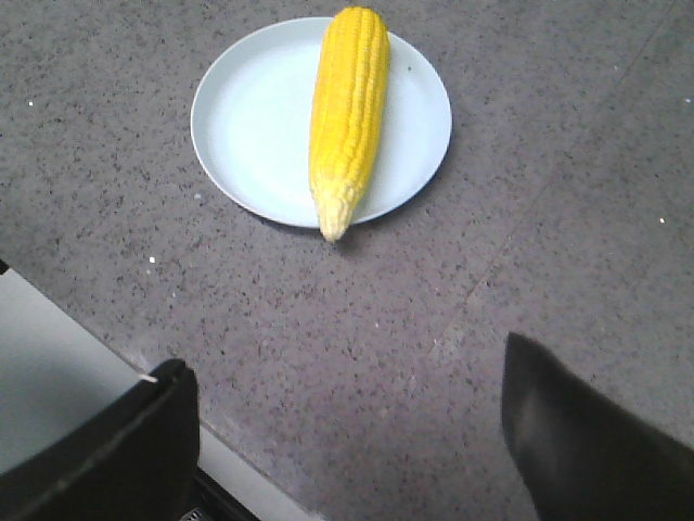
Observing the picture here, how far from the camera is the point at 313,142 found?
1.112 ft

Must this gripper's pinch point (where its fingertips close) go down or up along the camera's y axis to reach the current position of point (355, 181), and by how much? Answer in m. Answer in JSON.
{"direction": "up", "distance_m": 0.073}

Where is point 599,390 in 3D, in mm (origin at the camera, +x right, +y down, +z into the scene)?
(153, 85, 323)

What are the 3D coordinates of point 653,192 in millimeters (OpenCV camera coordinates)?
(220, -39, 382)

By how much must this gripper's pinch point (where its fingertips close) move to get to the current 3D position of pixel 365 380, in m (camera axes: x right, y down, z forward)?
(0.011, 0.048, 0.205)

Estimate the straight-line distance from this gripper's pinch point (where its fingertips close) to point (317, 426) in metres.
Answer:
0.207

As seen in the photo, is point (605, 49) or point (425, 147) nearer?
point (425, 147)

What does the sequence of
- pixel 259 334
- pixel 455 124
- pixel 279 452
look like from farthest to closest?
1. pixel 455 124
2. pixel 259 334
3. pixel 279 452

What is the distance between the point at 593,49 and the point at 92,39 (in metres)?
0.402

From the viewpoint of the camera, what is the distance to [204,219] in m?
0.364

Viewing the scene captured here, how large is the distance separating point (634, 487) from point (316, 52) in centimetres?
40.2

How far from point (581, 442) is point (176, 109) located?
382 mm

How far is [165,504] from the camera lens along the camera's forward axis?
9.7 centimetres

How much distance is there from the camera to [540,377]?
0.098 meters

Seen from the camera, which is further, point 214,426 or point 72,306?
point 72,306

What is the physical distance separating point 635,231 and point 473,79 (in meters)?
0.164

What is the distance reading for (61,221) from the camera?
0.360 meters

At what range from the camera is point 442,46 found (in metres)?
0.434

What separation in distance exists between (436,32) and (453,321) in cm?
24.6

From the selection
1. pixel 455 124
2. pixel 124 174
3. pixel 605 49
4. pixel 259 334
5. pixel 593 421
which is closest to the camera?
pixel 593 421

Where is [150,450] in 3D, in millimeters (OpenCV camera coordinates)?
(-33, 34, 91)

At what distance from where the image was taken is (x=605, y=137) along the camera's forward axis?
401 millimetres

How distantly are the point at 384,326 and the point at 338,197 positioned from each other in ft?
0.281

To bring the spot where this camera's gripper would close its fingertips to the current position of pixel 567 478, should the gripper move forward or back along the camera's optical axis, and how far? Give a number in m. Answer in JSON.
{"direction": "back", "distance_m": 0.027}

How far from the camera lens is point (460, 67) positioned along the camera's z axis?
0.425 metres

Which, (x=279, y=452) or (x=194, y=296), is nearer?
(x=279, y=452)

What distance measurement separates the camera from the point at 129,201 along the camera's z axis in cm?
36.8
